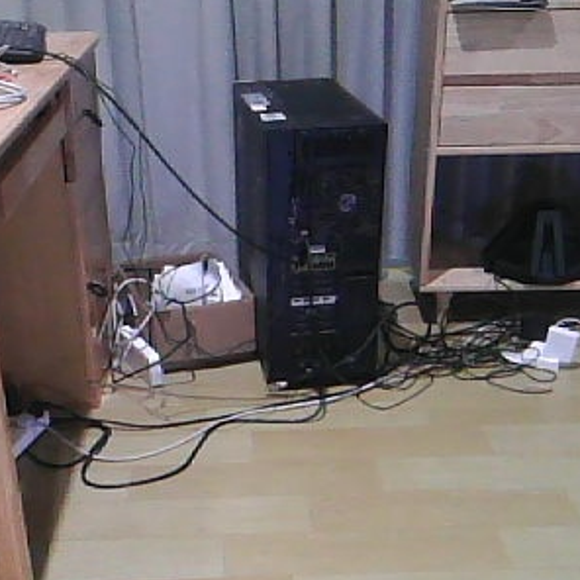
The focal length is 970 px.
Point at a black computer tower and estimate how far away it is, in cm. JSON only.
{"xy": [308, 140], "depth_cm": 192.6}
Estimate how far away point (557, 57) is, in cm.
218.0
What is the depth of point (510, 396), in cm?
215.4
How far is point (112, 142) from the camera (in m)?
2.588
